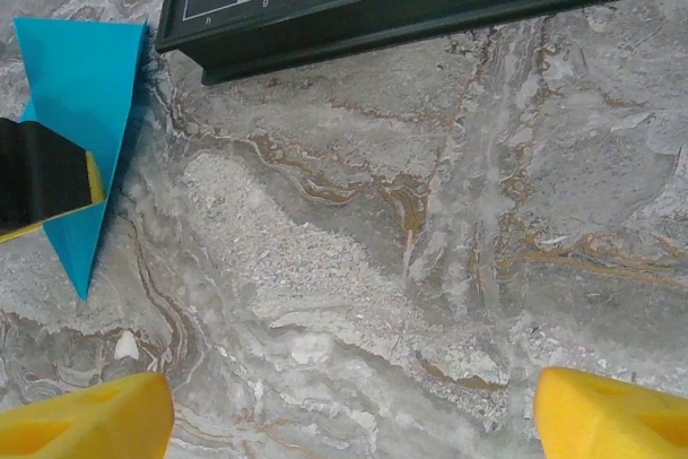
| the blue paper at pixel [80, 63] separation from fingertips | 33.4 centimeters |
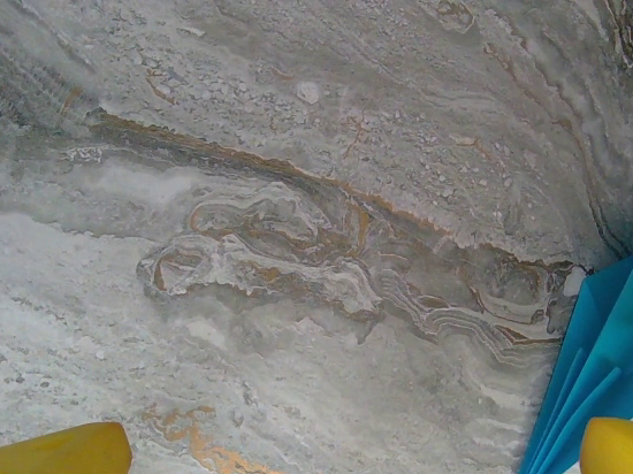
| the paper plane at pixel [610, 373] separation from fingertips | 20.0 centimeters |
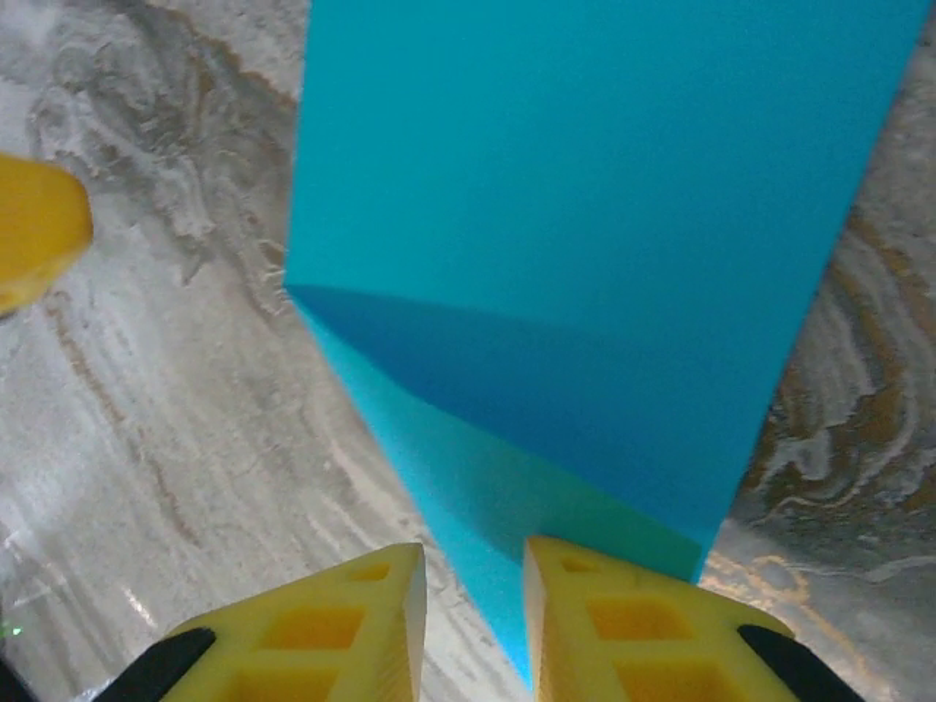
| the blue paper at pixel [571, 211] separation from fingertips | 6.4 centimeters |
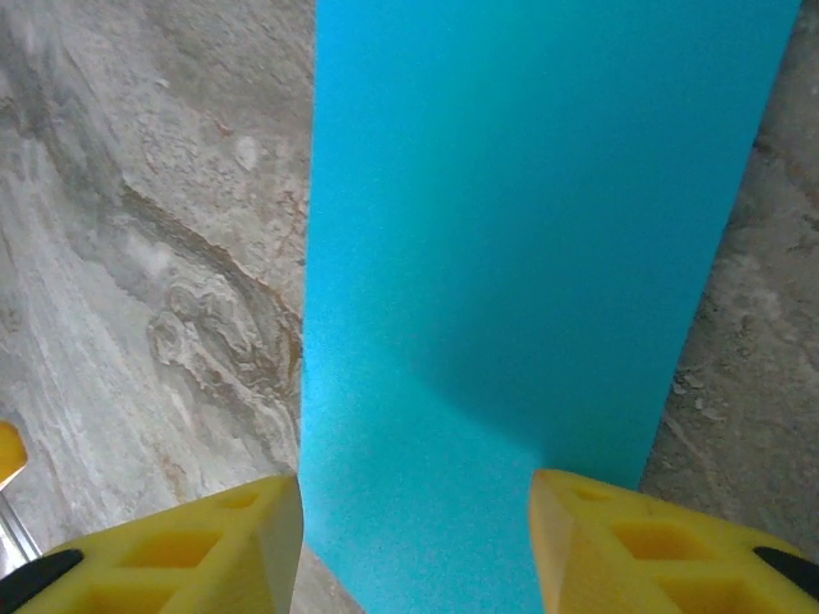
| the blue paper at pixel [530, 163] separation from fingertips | 6.6 centimeters |
